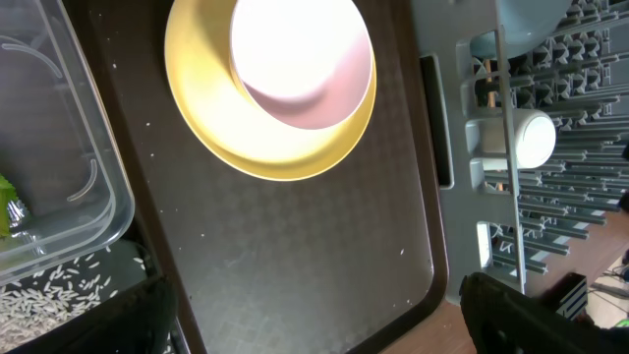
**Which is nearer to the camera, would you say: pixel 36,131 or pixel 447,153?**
pixel 36,131

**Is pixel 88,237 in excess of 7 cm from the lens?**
yes

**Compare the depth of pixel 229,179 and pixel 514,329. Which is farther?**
pixel 229,179

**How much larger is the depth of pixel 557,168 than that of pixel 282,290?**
9.8 cm

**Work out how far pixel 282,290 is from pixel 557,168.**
36.8 cm

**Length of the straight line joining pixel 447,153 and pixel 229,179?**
23.3 cm

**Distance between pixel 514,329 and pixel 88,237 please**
15.9 cm

